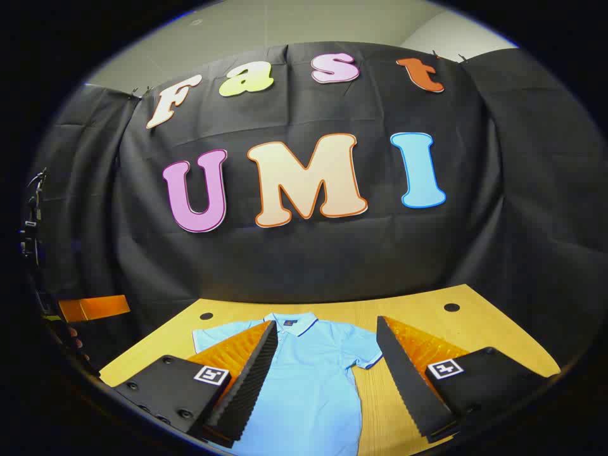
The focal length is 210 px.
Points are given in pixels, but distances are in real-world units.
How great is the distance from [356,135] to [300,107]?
0.228 metres

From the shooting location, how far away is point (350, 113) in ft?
1.880

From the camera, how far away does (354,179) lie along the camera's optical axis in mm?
598

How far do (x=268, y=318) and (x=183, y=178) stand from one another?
0.612 m

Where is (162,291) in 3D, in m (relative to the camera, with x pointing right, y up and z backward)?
(-0.617, -0.294, -0.674)

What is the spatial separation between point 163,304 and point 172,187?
1.832 feet

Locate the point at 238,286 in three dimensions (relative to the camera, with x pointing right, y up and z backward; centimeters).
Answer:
(-24.4, -23.9, -68.8)

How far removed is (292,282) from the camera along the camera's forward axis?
658mm

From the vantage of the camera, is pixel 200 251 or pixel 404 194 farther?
pixel 200 251

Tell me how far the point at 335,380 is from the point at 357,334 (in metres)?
0.174

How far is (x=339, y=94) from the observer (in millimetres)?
566

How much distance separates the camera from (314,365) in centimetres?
34.9

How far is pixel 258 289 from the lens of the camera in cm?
68.0

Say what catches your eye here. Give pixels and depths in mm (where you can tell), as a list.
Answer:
- table (489,329)
- shirt (311,380): 306 mm

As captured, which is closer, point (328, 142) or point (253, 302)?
point (328, 142)

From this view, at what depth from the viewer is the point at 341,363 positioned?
1.121ft

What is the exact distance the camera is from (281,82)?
573mm
